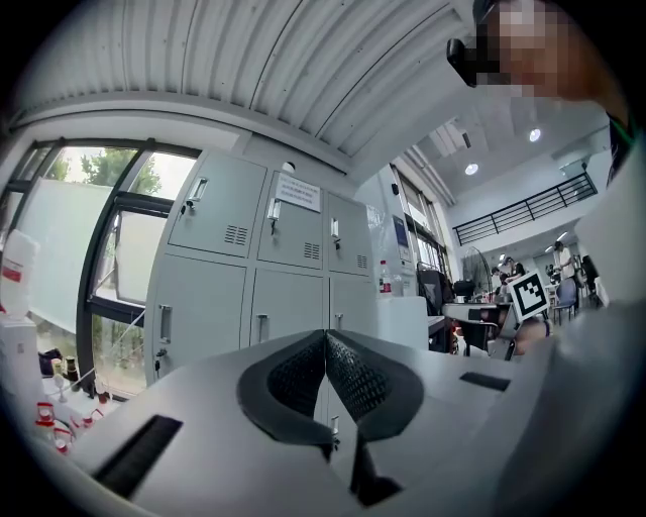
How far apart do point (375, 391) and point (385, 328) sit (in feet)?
2.595

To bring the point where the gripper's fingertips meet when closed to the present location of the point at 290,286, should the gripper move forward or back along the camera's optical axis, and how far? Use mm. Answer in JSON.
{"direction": "forward", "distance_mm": 420}

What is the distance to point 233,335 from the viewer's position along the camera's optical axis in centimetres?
38.9

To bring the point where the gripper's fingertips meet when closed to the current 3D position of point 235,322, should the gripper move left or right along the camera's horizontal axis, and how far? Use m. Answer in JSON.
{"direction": "left", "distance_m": 0.269}

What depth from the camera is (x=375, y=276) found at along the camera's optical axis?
895 mm

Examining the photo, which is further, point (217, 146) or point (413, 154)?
point (413, 154)

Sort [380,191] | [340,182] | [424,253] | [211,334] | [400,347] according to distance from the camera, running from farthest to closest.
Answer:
[424,253] > [380,191] > [340,182] > [211,334] > [400,347]

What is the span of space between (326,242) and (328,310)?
289 millimetres

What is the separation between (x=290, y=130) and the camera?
123.2 cm

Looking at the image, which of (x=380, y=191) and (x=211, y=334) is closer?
(x=211, y=334)

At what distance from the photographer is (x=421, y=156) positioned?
3432mm

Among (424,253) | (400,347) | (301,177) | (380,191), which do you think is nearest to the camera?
(400,347)

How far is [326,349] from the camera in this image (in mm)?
100

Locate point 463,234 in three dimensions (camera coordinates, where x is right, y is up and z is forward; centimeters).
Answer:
(540.2, 85.9, 456.6)

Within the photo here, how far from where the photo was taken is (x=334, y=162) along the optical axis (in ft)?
5.003

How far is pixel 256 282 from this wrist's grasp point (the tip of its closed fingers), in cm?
42.5

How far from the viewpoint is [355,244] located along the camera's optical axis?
2.532 feet

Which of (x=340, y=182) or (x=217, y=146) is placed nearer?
(x=217, y=146)

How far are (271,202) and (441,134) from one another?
210.48 inches

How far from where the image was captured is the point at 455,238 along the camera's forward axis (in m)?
4.819

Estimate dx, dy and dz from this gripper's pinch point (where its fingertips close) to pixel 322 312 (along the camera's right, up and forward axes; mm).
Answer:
(-8, -161, 460)

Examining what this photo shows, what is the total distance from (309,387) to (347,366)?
30mm

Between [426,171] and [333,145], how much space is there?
4.208 m

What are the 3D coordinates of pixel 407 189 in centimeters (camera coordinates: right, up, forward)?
(240.1, 192.5, 378.6)

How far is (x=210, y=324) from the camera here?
0.363 metres

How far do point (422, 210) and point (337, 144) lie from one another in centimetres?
380.0

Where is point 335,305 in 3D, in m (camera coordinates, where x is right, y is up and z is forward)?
(0.054, -0.199, 0.609)
